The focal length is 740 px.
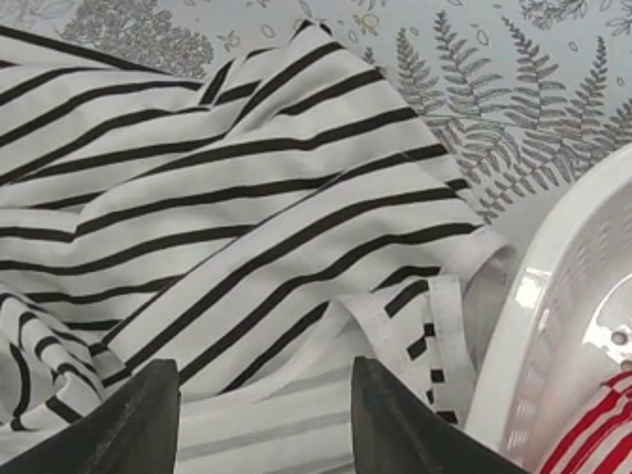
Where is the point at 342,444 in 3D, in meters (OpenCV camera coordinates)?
(0.010, 0.084, 0.298)

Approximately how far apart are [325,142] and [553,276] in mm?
119

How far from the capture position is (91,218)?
0.33 m

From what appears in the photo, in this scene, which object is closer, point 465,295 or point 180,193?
point 465,295

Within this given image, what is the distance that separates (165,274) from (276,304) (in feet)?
0.20

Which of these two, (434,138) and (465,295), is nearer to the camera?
(465,295)

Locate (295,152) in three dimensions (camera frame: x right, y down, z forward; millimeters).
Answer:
(-9, -36, 319)

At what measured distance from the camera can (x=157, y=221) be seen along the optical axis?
333mm

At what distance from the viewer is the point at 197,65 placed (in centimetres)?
38.4

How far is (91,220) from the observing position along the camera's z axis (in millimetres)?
331

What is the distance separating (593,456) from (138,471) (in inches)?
8.61

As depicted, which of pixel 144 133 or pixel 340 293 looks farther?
pixel 144 133

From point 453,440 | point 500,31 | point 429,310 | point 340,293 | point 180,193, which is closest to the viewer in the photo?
point 453,440

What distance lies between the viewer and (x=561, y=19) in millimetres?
347

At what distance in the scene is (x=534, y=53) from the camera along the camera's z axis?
34.7cm

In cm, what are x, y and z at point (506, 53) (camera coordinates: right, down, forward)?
(8.7, -8.3, 35.0)

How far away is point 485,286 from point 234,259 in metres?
0.11

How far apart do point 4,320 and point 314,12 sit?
0.684 feet

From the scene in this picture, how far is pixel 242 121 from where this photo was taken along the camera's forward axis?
32.5 centimetres

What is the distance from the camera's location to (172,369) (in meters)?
0.14

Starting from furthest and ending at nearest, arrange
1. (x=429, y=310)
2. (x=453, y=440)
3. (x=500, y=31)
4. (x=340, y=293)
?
(x=500, y=31), (x=340, y=293), (x=429, y=310), (x=453, y=440)

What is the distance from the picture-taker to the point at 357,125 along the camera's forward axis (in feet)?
1.04

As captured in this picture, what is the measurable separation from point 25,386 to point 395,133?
192 millimetres
